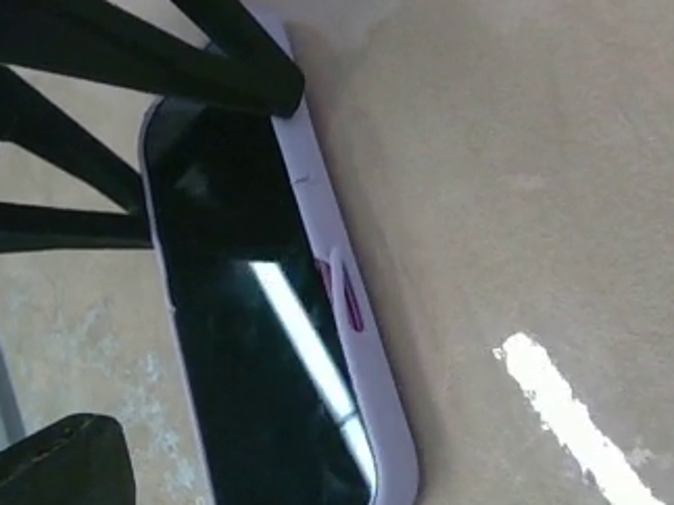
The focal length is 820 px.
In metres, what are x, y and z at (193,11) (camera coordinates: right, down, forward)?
(-0.037, -0.063, 0.218)

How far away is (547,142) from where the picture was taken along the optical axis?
17.3cm

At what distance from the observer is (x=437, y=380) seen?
0.195 meters

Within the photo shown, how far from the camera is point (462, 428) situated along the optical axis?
18.9 centimetres

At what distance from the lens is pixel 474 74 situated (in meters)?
0.190

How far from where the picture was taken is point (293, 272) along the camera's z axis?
219 mm

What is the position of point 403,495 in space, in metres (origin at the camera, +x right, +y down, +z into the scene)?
(0.016, 0.056, 0.193)

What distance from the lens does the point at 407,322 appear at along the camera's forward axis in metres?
0.203

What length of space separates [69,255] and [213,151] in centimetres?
12.6

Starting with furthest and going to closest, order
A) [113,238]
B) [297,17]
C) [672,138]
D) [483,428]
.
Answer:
[113,238] → [297,17] → [483,428] → [672,138]

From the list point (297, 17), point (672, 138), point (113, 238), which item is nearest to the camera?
point (672, 138)

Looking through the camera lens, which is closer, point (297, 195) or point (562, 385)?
point (562, 385)

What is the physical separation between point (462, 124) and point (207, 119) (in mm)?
93

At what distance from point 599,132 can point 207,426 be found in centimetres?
14.2

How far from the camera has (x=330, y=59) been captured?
23.1 centimetres

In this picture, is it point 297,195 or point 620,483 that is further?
point 297,195

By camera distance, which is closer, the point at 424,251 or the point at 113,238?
the point at 424,251

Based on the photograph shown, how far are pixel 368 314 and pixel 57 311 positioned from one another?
19.3 centimetres

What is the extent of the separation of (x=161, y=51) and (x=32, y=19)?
2.9 centimetres

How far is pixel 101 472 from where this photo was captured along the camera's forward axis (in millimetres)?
97

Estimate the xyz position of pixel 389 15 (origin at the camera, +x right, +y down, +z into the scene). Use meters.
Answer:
(0.014, -0.063, 0.213)

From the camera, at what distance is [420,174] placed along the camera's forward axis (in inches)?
7.95
